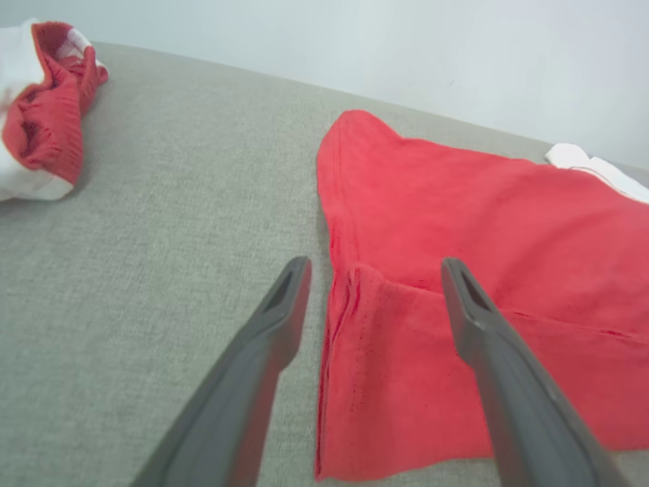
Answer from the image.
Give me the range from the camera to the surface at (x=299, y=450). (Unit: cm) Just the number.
12.6
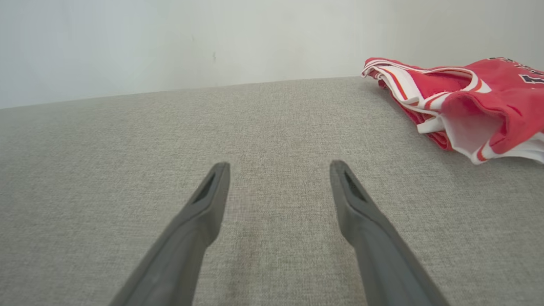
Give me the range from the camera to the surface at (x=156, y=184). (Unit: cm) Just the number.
18.2
